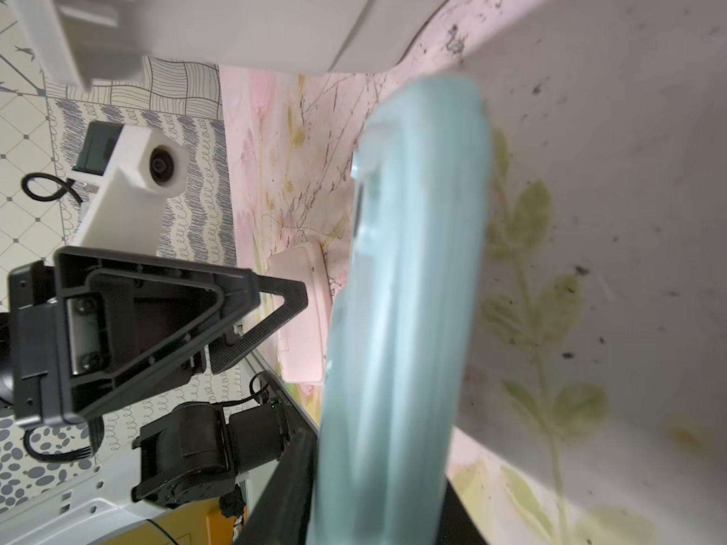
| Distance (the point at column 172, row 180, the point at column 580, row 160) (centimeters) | 20.8 |
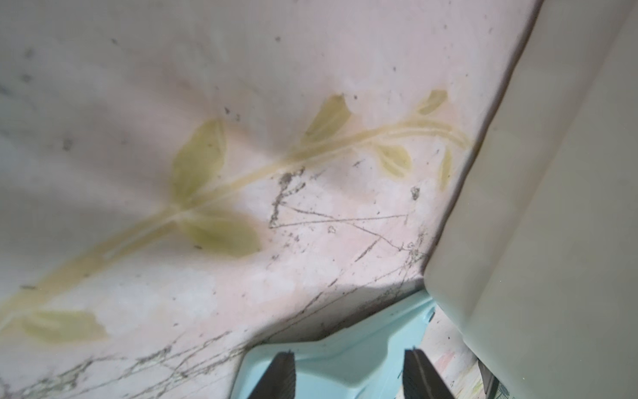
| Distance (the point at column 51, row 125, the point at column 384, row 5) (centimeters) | 9.9 |
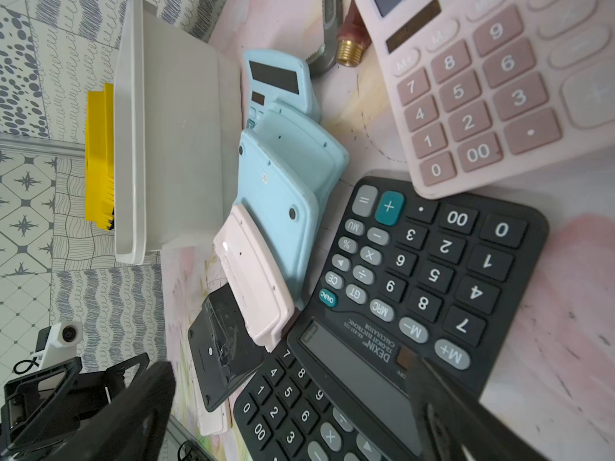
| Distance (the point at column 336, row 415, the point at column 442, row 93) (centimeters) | 20.9 |
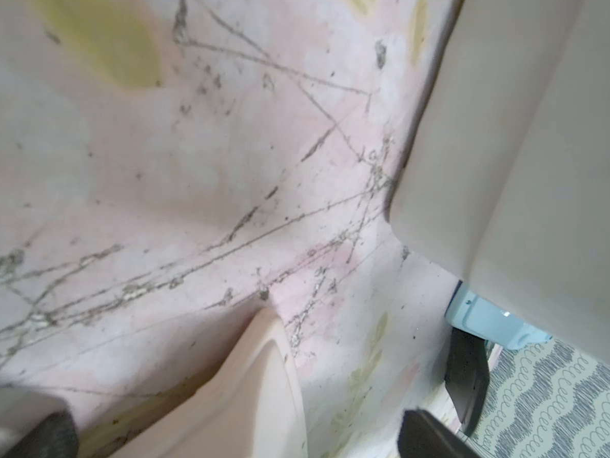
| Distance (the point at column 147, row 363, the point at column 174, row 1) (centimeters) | 9.2 |
